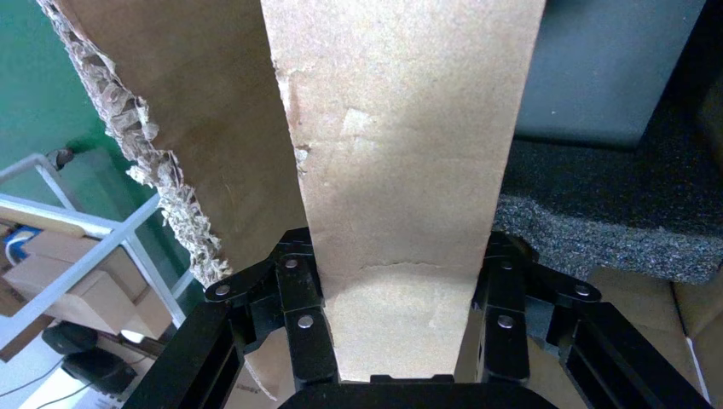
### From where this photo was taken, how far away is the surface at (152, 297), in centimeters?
Roughly 115.0 centimeters.

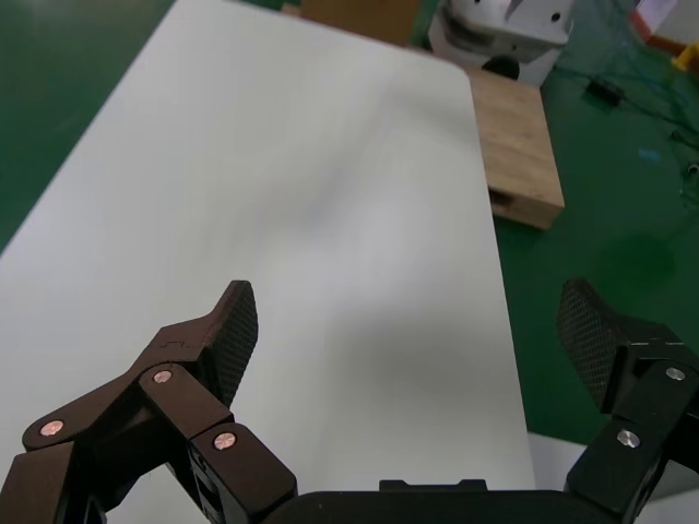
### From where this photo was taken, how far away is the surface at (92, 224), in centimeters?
Roughly 51.9 centimeters.

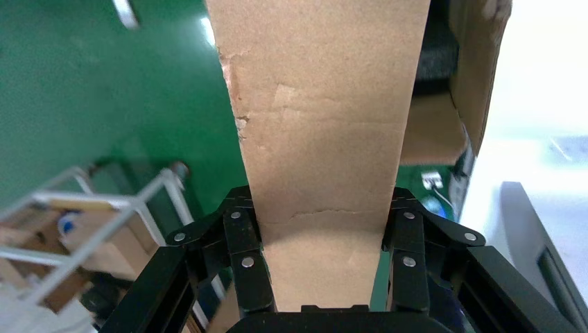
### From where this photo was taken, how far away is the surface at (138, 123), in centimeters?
Roughly 146.5 centimeters.

